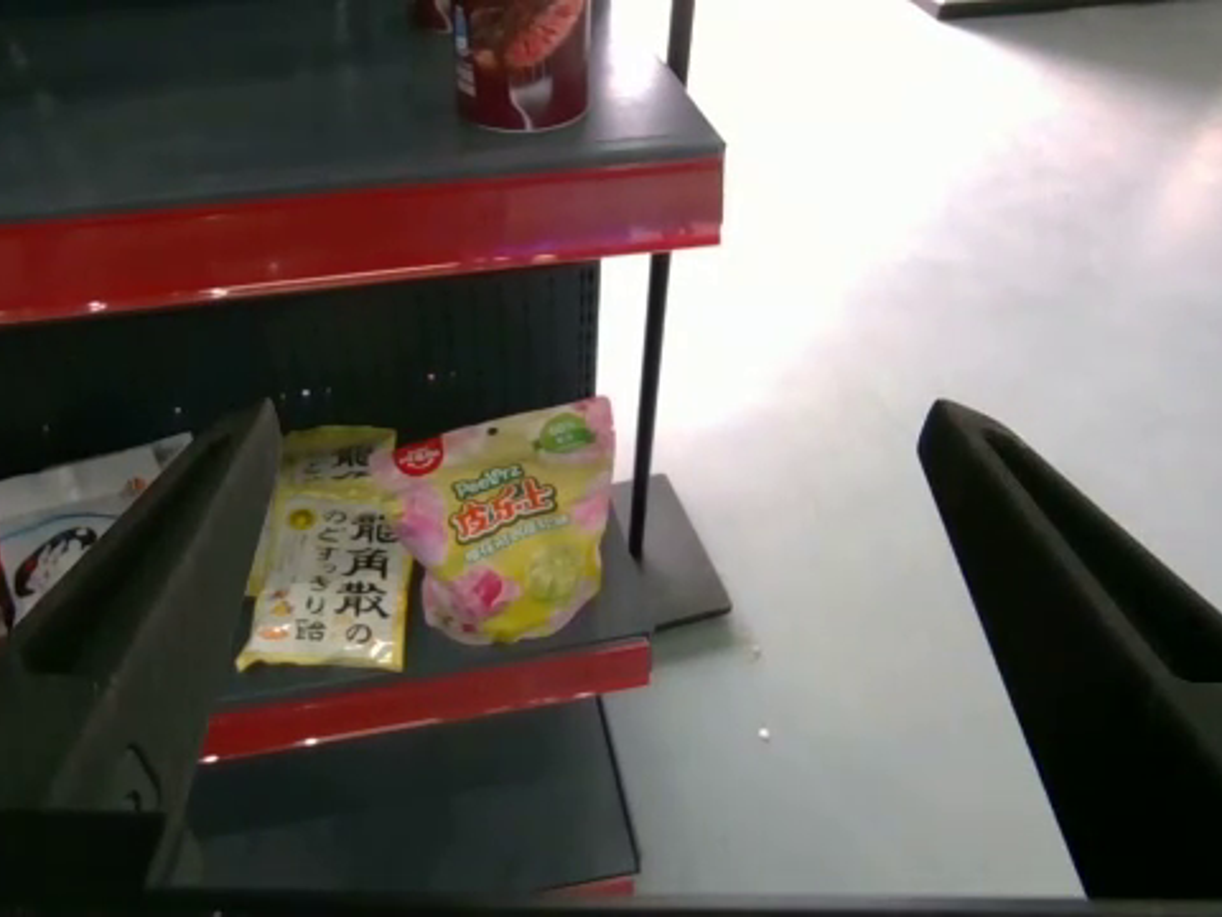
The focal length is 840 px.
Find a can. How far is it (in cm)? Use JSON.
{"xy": [520, 36], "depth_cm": 36.6}
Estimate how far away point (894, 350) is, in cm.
177.0
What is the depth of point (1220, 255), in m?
2.01
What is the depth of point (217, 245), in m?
0.36
